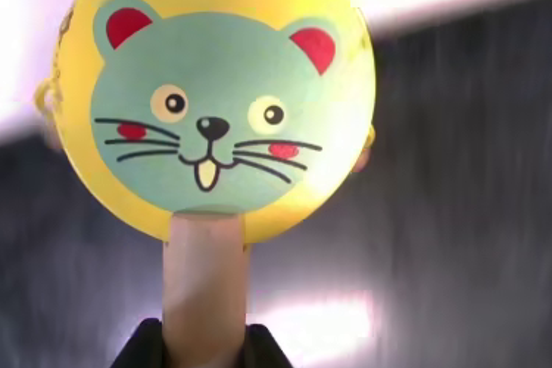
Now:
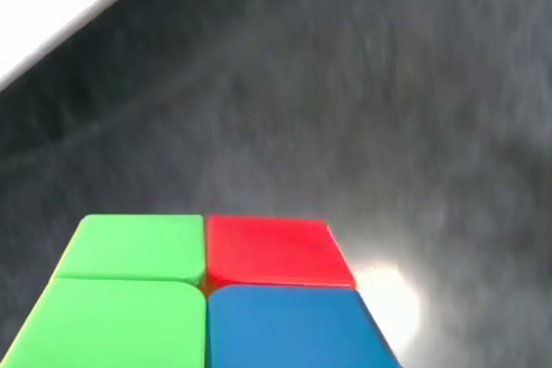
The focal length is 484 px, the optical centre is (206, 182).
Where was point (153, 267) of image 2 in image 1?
moved
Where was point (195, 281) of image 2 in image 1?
moved
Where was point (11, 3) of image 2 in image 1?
out of view
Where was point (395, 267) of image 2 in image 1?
out of view
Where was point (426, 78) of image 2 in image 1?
out of view
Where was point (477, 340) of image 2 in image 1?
out of view
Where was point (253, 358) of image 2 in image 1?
moved
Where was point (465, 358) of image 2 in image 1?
out of view
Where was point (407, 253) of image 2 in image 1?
out of view
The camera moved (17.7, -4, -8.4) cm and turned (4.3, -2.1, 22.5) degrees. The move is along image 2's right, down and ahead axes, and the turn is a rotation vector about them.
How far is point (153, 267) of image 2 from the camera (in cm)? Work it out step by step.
Same point in image 1: it moved, so can't triangulate
Depth ≈ 9.5 cm
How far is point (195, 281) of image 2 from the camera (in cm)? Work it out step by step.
Same point in image 1: it moved, so can't triangulate
Depth ≈ 9.2 cm
